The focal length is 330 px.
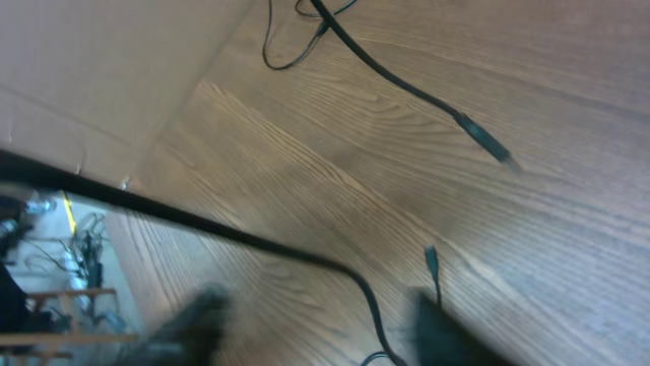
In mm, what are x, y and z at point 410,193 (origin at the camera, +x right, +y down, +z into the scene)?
(112, 16, 416)

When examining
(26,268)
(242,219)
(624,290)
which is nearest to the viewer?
(624,290)

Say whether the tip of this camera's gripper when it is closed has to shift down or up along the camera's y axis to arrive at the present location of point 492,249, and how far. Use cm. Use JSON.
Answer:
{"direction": "down", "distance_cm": 3.8}

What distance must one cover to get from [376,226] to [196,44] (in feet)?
1.98

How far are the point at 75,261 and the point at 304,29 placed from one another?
278.2 centimetres

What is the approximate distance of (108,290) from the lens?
7.136ft

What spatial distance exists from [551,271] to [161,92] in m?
0.78

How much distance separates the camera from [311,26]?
63.8cm

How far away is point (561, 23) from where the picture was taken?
1.295 ft

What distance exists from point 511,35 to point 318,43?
1.053 feet

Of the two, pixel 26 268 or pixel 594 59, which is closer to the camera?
pixel 594 59

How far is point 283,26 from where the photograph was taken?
683 millimetres

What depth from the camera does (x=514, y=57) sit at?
409 mm

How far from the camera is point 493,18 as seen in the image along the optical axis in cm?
44.3

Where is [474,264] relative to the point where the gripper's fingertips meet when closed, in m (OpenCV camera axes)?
(0.164, 0.055, 0.258)

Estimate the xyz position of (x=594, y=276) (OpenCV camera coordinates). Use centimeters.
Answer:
(25.0, 8.7, 29.9)

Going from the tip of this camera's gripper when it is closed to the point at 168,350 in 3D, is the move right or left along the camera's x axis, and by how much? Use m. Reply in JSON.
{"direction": "left", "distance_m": 0.027}

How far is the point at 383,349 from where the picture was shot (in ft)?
1.21

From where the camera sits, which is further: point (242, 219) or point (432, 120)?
point (242, 219)

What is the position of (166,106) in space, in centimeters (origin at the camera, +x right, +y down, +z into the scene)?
(-36.3, -17.5, 76.4)

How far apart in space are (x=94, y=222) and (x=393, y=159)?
2.91 meters

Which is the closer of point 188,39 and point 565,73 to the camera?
point 565,73

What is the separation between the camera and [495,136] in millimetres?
388

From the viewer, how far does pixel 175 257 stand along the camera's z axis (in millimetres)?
604

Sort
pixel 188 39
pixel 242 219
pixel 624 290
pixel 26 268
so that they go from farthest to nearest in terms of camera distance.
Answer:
1. pixel 26 268
2. pixel 188 39
3. pixel 242 219
4. pixel 624 290

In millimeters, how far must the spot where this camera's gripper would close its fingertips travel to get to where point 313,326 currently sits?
360

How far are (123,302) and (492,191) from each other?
7.732ft
